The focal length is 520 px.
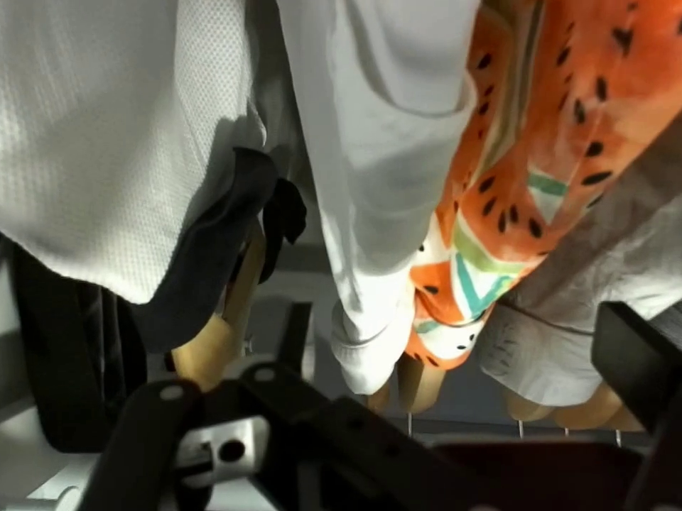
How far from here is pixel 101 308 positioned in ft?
0.861

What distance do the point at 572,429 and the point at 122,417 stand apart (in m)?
0.236

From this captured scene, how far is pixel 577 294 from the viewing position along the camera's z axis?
0.689ft

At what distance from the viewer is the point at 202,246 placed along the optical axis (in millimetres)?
255

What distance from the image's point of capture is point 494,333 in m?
0.280

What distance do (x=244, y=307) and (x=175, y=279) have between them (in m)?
0.086

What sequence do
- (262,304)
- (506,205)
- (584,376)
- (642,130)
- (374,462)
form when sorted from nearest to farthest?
(374,462)
(642,130)
(506,205)
(584,376)
(262,304)

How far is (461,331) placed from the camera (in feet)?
0.760

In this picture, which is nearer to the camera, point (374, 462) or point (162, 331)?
point (374, 462)

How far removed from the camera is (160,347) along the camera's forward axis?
25.3 cm

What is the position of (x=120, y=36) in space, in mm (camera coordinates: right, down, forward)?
(-81, -81, 196)

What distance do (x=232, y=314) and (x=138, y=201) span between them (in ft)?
0.374

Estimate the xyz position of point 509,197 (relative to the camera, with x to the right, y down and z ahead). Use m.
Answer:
(0.054, -0.019, 0.165)

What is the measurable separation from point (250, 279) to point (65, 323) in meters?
0.111

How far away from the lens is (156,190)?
0.226 metres

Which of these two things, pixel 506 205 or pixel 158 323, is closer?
pixel 506 205

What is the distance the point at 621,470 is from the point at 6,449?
0.841 feet

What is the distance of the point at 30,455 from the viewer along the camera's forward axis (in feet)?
0.831

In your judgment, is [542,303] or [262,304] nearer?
[542,303]

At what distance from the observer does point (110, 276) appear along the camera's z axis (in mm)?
207

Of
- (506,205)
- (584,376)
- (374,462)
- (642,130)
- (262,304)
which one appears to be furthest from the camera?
(262,304)

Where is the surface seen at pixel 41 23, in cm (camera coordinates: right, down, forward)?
(-8.9, -6.9, 15.8)

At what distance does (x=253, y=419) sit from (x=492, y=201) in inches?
4.18
